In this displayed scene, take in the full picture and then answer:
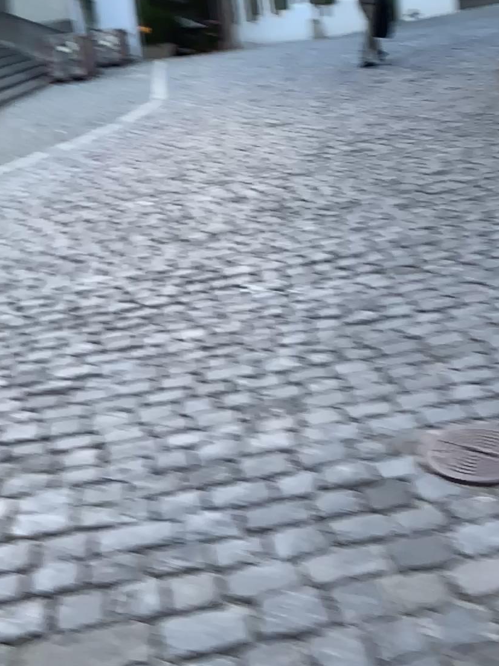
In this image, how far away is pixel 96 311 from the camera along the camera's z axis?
4207 millimetres

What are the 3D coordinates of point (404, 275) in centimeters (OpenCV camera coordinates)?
(67, -25, 415)

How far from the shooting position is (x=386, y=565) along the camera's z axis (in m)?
2.19

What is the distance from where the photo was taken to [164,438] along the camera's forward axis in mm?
2941

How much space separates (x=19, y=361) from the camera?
373 centimetres

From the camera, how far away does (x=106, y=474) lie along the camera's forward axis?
108 inches

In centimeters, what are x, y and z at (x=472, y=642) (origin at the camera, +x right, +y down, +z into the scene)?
(43, 60, 192)

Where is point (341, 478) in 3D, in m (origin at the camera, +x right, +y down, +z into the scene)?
(0.24, 0.38, 2.58)

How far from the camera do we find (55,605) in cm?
217

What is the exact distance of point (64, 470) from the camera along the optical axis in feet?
9.21

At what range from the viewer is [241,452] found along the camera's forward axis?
2.80m

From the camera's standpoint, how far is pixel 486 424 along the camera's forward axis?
277 centimetres
